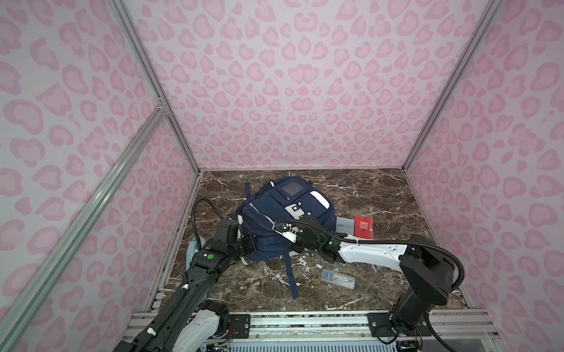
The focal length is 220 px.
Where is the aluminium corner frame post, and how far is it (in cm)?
(149, 70), 83.3 cm
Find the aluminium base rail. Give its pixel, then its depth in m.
(263, 325), 0.761 m
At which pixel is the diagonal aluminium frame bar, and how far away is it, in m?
(159, 109), 0.916 m
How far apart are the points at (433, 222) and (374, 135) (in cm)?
50.9
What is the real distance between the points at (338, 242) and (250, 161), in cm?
77.2
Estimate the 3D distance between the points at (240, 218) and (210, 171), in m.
0.569
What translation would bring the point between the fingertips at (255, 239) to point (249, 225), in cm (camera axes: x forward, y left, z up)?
5.8, 3.4, 4.4
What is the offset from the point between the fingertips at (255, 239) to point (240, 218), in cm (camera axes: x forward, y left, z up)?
-4.3, 4.8, 8.6
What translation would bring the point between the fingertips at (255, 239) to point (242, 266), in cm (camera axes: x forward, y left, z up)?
6.5, 6.5, -12.6
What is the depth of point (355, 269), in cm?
87.6
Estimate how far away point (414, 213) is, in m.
1.043
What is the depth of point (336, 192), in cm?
112.2
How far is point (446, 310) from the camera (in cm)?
78.2
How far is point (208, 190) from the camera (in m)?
1.143
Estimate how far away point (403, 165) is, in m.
1.253
